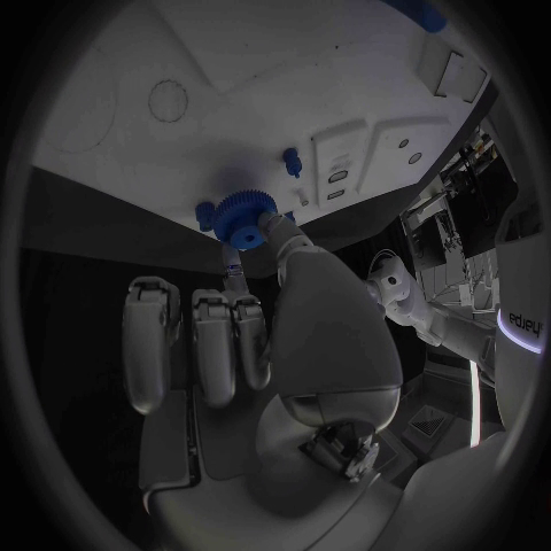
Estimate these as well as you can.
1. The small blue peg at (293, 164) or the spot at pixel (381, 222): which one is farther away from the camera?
the spot at pixel (381, 222)
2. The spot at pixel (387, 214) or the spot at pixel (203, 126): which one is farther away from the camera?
the spot at pixel (387, 214)
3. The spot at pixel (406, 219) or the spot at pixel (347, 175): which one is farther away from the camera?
the spot at pixel (406, 219)
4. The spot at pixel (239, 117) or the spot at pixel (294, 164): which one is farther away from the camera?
the spot at pixel (294, 164)
